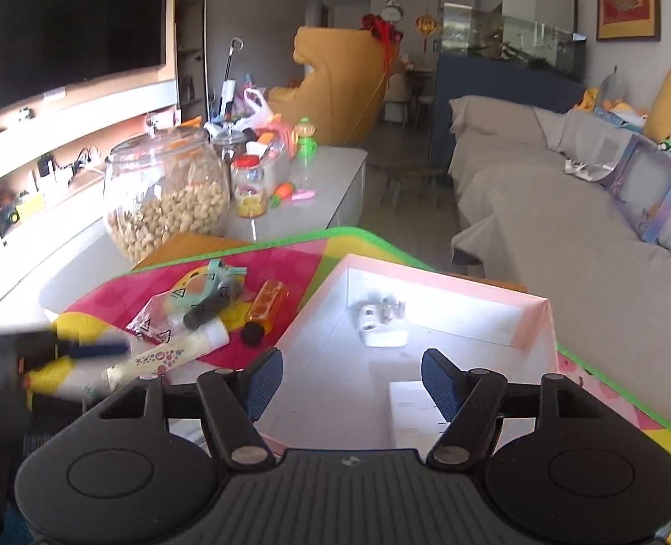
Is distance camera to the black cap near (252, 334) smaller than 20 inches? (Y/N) Y
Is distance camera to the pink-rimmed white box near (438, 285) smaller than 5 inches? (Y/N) N
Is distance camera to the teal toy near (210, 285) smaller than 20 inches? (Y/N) Y
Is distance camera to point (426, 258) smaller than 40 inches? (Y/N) N
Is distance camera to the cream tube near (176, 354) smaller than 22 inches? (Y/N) Y
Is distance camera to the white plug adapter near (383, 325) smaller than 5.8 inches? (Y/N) N
